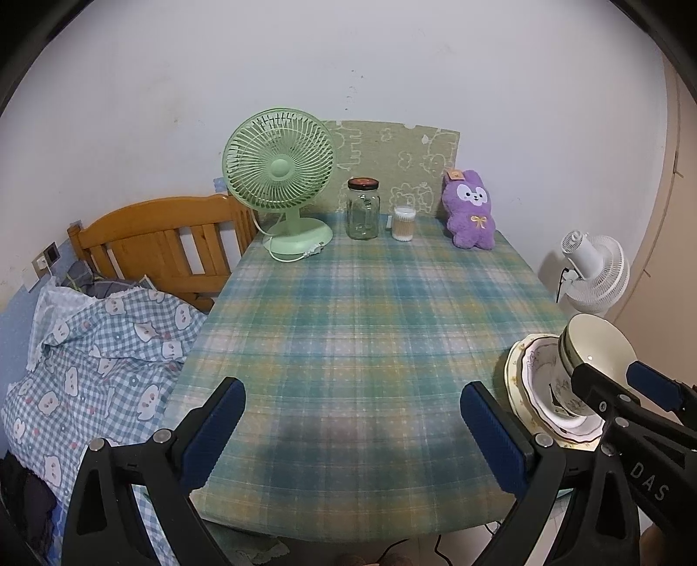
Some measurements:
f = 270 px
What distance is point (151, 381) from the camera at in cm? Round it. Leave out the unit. 50
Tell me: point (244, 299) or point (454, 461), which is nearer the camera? point (454, 461)
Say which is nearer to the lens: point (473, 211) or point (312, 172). point (312, 172)
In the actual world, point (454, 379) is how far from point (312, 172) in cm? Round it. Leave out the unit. 42
